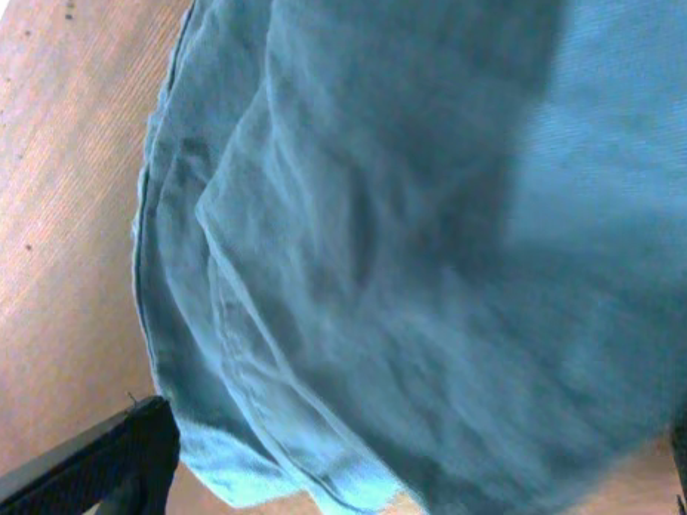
Relative to my fingers, the garment seen at (473, 167) is on my right.
The axial distance from the jaws to the garment seen at (473, 167) is 1.0 cm.
